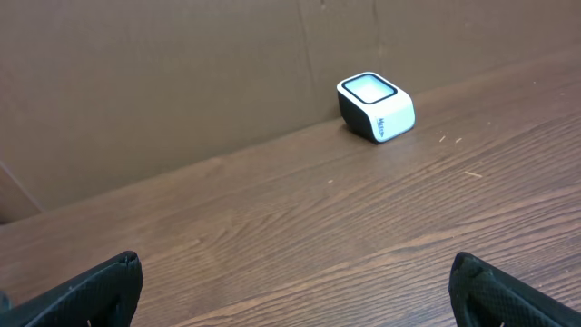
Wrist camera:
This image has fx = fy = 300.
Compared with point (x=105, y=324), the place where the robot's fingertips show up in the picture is higher.
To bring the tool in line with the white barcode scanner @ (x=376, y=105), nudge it right.
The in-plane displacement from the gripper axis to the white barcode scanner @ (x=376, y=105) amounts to 13.8 centimeters to the right and 5.4 centimeters down.
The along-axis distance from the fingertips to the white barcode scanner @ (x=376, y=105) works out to 40.7 centimeters.
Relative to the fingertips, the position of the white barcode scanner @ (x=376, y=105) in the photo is higher.
